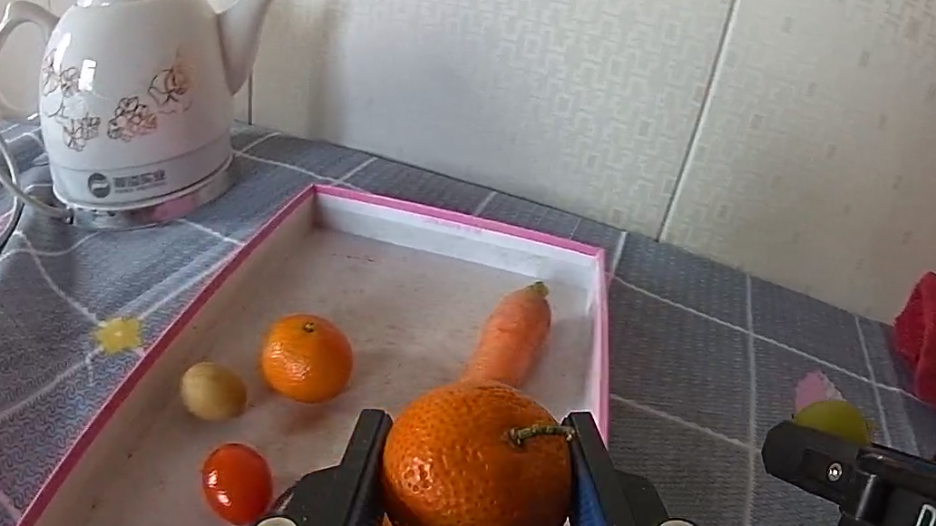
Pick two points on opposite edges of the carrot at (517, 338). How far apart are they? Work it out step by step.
Real size ≈ 3.1 cm
Opposite edges: (483, 324), (543, 350)
Size in pixels = √((543 − 483)² + (350 − 324)²) = 65 px
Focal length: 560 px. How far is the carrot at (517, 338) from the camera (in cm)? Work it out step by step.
Depth = focal length × real size ÷ size in pixels = 560 × 3.1 ÷ 65 = 26.7 cm
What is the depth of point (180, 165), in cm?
33.0
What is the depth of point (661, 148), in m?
0.388
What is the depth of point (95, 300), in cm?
25.9
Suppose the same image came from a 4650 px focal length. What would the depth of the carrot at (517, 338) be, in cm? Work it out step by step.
Depth = focal length × real size ÷ size in pixels = 4650 × 3.1 ÷ 65 = 221.8 cm
